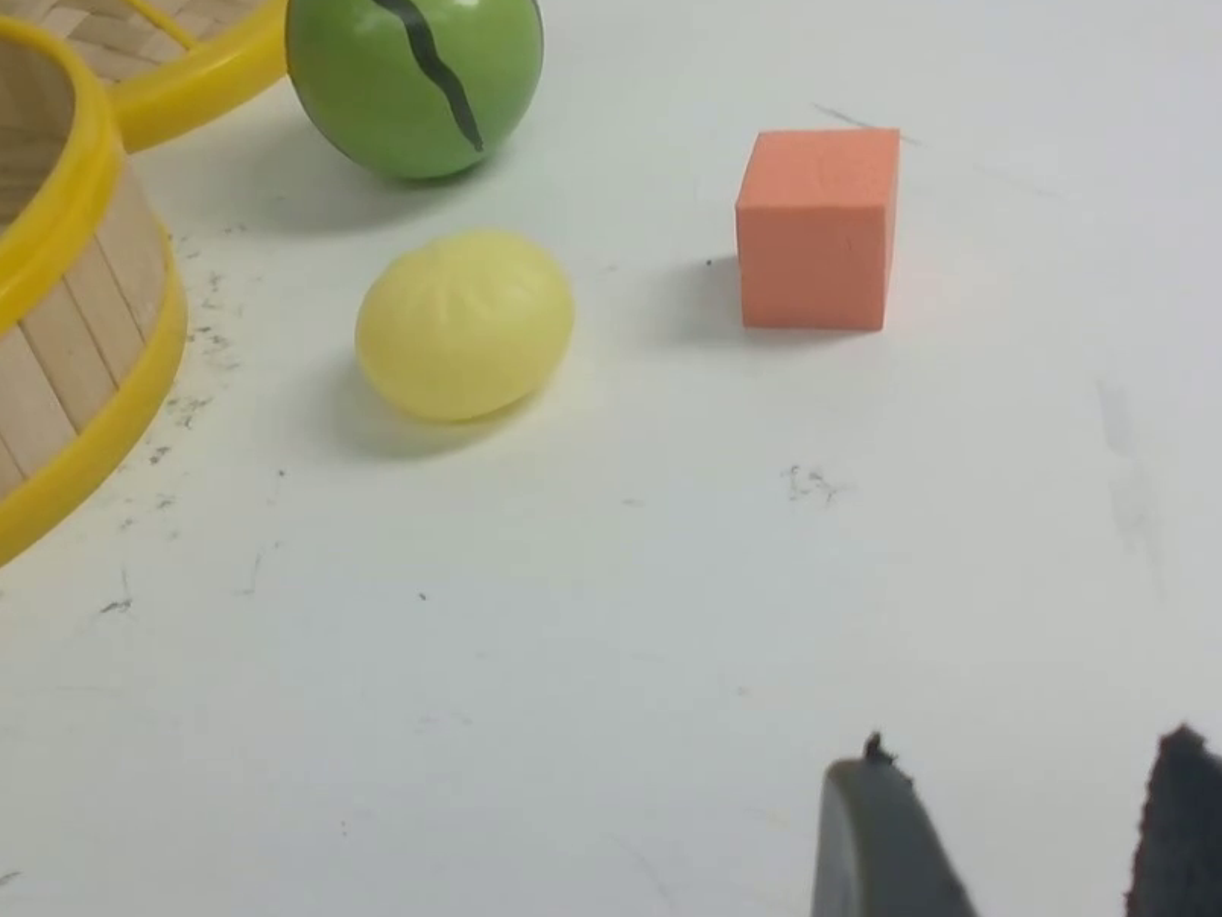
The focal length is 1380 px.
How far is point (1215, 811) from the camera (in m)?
0.098
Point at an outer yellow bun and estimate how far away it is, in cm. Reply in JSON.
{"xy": [467, 307], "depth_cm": 31.0}
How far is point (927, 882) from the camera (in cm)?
9.3
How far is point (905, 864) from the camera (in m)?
0.095
